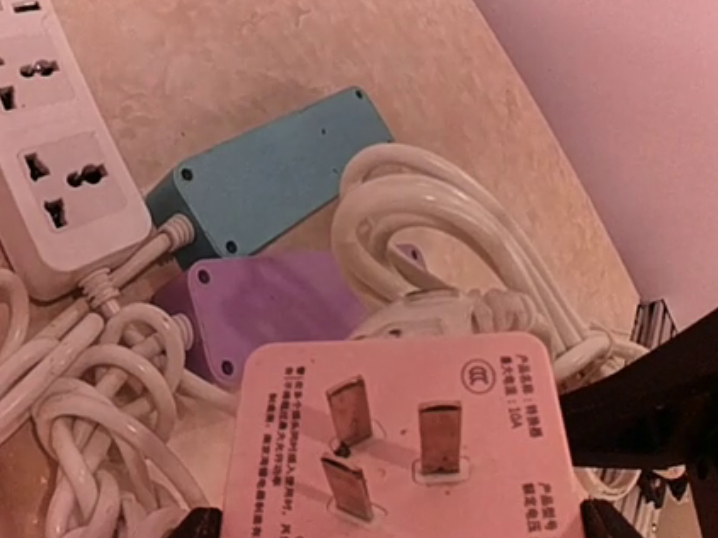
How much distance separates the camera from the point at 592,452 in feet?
0.479

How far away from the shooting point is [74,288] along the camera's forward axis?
213mm

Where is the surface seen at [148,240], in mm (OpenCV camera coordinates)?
(-83, -10, 228)

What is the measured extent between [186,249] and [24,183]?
7.5 cm

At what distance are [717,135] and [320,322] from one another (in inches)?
23.28

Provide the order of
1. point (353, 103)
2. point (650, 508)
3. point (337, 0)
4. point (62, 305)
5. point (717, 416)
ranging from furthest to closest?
point (650, 508) > point (337, 0) > point (353, 103) > point (62, 305) > point (717, 416)

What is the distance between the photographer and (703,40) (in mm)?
576

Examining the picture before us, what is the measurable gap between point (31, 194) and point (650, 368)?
20.3cm

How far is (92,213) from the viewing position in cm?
20.6

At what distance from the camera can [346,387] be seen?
0.332 ft

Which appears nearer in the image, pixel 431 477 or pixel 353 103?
pixel 431 477

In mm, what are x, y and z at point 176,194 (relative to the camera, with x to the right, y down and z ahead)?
(-75, -29, 236)

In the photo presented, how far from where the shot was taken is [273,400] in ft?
0.359

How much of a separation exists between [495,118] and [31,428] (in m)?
0.483

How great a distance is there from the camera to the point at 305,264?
0.883ft

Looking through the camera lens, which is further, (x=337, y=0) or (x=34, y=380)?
(x=337, y=0)

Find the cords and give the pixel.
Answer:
(415, 176)

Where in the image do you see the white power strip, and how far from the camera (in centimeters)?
[24,109], 19.6 centimeters

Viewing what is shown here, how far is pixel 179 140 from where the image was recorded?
285 mm
